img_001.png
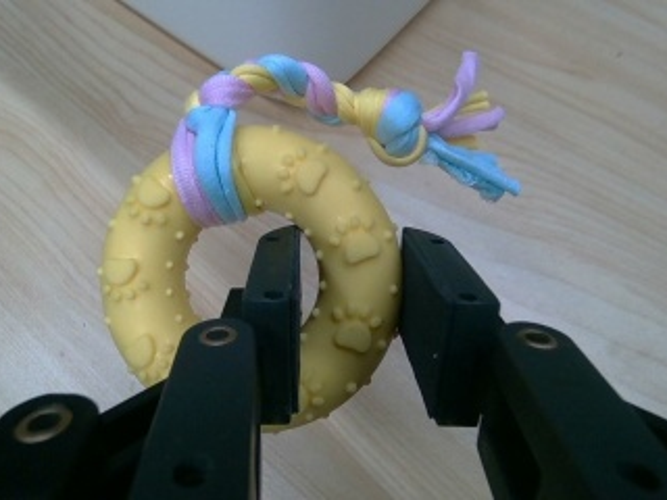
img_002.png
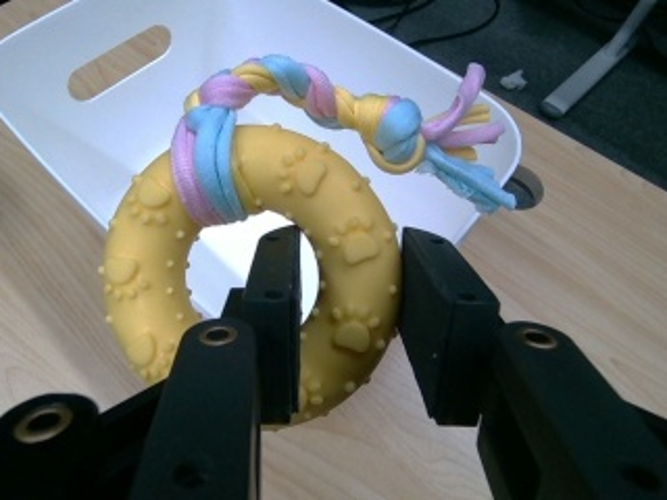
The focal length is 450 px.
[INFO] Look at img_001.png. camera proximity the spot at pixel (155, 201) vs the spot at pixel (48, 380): the spot at pixel (155, 201)
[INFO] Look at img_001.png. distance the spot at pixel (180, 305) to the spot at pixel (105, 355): 11.4 cm
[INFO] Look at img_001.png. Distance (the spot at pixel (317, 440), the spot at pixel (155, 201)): 12.2 cm
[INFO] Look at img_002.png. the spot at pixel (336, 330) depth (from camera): 9.4 cm
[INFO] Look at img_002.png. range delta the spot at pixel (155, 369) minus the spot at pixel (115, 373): -20.9 cm
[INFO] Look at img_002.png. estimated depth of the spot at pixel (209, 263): 34.1 cm
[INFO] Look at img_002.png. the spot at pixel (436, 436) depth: 29.7 cm
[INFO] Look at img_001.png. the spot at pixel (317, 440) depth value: 17.6 cm
